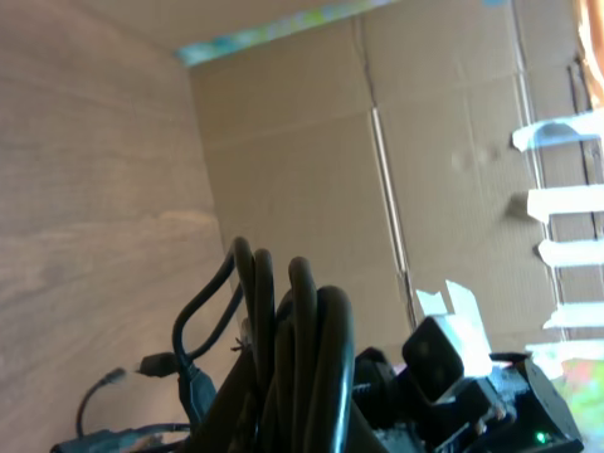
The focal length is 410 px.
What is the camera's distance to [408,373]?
0.28m

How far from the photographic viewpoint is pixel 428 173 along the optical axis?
0.92 metres

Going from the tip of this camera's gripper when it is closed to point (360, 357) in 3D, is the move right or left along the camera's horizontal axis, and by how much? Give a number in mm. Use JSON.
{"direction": "right", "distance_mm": 46}

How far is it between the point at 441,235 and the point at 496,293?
17.6 cm

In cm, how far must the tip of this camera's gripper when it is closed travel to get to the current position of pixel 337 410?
3.2

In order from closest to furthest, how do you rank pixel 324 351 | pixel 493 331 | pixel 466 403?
1. pixel 324 351
2. pixel 466 403
3. pixel 493 331

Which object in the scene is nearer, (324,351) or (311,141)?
(324,351)

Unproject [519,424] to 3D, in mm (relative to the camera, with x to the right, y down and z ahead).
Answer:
(150, 137, 284)

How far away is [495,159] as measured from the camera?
0.89 meters

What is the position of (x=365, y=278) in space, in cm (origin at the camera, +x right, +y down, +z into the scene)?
(15.1, 12.5, 98.4)

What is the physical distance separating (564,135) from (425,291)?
0.43 meters

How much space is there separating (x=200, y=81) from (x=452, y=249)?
0.73 meters

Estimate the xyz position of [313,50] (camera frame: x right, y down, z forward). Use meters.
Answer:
(0.027, -0.408, 0.951)

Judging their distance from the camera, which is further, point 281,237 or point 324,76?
point 281,237

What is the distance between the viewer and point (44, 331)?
51.8 centimetres

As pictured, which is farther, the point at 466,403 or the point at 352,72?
the point at 352,72

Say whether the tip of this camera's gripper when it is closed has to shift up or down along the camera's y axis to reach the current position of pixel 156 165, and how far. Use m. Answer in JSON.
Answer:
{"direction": "up", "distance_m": 0.158}

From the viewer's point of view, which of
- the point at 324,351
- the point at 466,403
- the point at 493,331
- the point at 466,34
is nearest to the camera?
the point at 324,351

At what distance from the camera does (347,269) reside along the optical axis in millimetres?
991

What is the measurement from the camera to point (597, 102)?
82.6cm

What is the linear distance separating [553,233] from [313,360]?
0.96 m

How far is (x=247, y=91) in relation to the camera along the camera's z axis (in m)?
1.00

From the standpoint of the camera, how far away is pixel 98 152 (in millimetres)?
670

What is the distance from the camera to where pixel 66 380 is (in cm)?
53.7

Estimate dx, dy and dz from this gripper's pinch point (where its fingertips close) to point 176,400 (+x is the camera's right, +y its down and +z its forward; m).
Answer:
(-0.232, 0.294, 0.665)

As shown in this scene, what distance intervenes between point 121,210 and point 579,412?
1.04 m

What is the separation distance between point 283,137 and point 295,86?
123 millimetres
